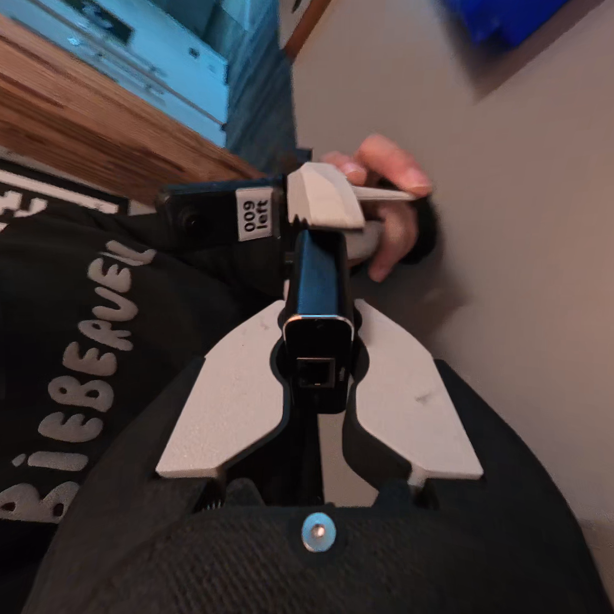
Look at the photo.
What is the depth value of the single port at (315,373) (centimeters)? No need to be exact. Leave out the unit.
10
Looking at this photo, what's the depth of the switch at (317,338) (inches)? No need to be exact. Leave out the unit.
4
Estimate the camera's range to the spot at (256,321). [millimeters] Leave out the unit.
113
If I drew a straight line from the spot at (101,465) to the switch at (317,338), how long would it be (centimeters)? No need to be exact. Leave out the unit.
6
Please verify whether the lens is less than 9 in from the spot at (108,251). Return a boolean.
false
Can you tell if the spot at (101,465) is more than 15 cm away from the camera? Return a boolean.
false
